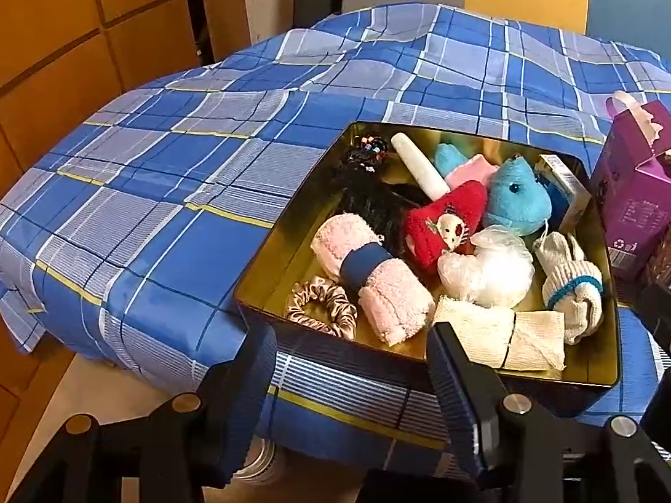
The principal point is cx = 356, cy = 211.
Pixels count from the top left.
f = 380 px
Prompt: Determine the 3D coordinates of the red fuzzy sock in the camera frame, defined as x right, y down, z forward, and express them in m.
Response: 0.073, -0.001, 0.318

